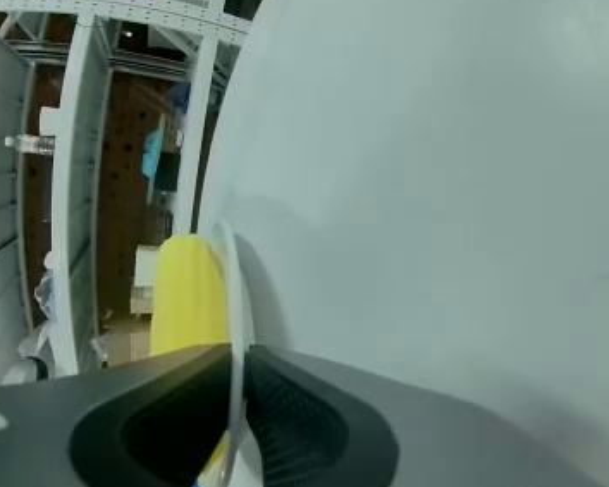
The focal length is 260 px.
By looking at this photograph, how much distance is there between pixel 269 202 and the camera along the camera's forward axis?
0.145 m

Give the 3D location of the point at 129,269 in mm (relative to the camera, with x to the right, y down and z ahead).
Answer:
(-994, 169, 1279)

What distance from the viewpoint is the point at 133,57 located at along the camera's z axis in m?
0.890

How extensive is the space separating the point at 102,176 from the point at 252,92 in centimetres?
135.1

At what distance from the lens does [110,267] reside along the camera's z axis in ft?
3.968

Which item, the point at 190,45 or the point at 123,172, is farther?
the point at 123,172

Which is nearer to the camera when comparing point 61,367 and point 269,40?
point 269,40

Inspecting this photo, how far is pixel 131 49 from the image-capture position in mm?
898

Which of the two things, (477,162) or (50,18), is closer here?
(477,162)

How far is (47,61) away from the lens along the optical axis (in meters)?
0.672

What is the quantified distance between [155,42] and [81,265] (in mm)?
1143

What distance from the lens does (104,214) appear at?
1.113m

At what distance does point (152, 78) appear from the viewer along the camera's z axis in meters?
1.033

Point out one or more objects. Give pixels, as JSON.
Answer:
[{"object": "table", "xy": [515, 129]}, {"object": "corn", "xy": [190, 291]}, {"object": "plate", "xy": [236, 302]}]

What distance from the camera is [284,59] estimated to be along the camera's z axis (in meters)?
0.133

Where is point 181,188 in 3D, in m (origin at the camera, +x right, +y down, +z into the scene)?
(-0.404, -0.182, 0.781)

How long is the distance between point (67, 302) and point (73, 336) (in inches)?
5.99

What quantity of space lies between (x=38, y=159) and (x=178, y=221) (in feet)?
3.149
